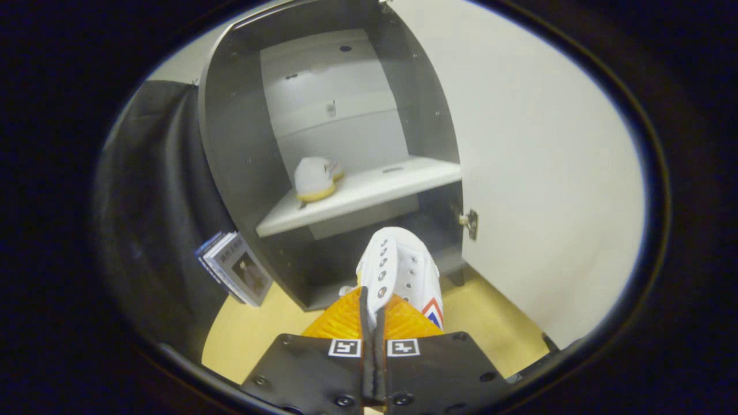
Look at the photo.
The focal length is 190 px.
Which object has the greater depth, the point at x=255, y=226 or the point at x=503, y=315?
the point at x=503, y=315
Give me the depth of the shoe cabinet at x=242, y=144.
approx. 24.8 cm
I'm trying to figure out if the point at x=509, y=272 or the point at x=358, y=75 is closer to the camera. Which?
the point at x=509, y=272
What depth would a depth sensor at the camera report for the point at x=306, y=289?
approx. 36.4 cm
